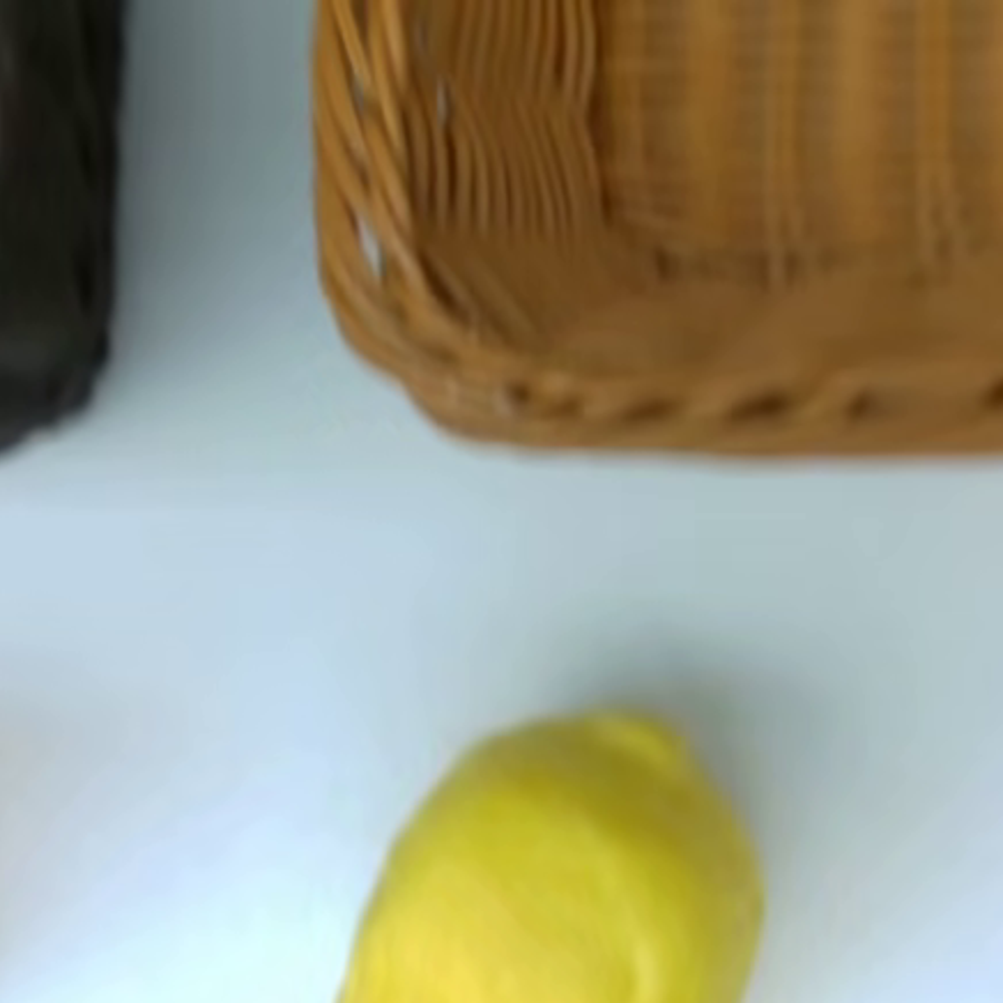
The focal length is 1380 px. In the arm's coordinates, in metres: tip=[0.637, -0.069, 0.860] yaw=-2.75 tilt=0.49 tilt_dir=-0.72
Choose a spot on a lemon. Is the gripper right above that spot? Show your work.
Lemon: at (553, 921)
Where the gripper would land: (592, 800)
Offset right in the image ≈ -0.005 m
Offset up in the image ≈ -0.015 m
Image right, in the arm's axes = (cos(yaw), sin(yaw)) = (cos(-2.75), sin(-2.75)) = (-0.924, -0.382)
Image up, in the arm's axes = (-sin(yaw), cos(yaw)) = (0.382, -0.924)
Move = offset right × image right + offset up × image up = -0.005 × (-0.924, -0.382) + (-0.015) × (0.382, -0.924) = (-0.001, 0.016) m
New position = tip + move = (0.637, -0.069) + (-0.001, 0.016) = (0.636, -0.053) m
Distance to move = √((-0.001)² + 0.016²) = 0.016 m
Lined up (within 0.02 m)? 0.016 < 0.02, so yes
